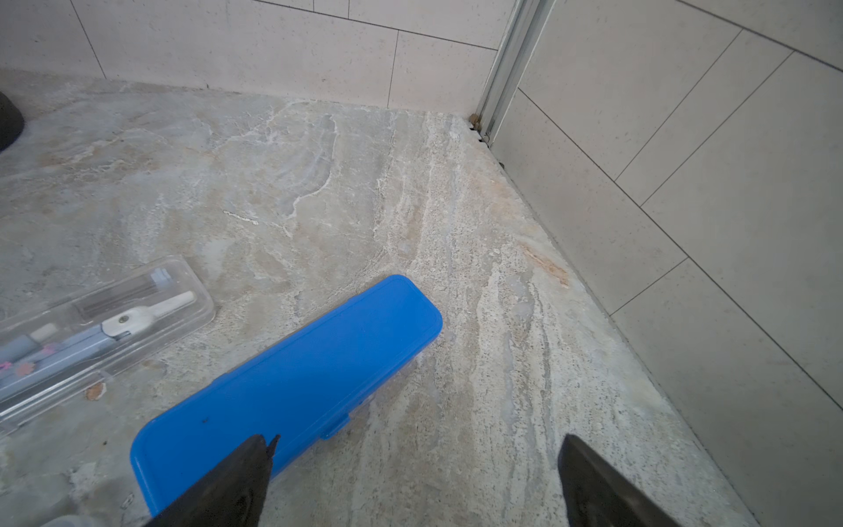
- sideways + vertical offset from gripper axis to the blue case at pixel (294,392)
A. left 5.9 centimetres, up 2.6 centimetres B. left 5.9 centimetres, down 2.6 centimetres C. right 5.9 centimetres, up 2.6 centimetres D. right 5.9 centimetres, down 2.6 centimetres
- B
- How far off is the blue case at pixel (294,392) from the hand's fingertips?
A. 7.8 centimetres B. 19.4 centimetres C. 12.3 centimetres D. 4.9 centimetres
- A
